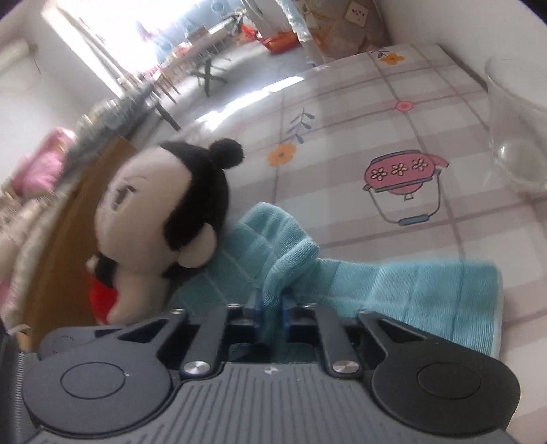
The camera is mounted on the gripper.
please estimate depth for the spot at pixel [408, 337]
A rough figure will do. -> 7 centimeters.
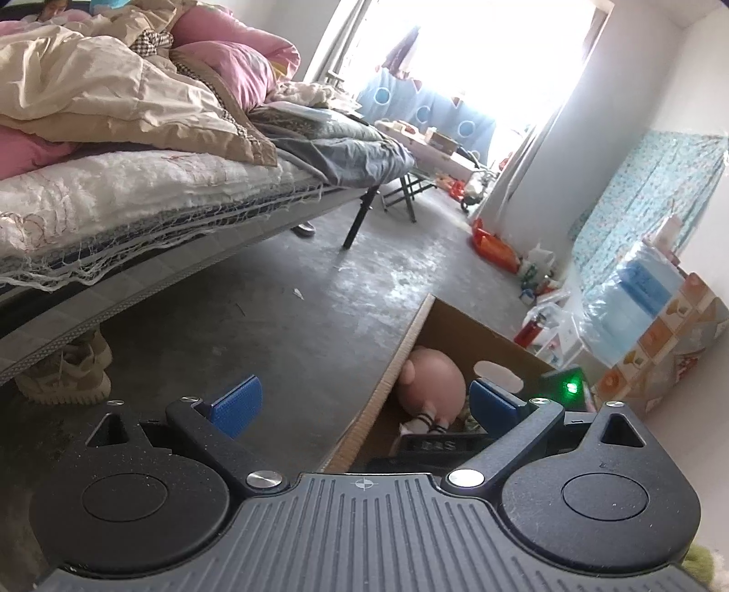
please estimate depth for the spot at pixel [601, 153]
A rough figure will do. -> 182 centimeters.
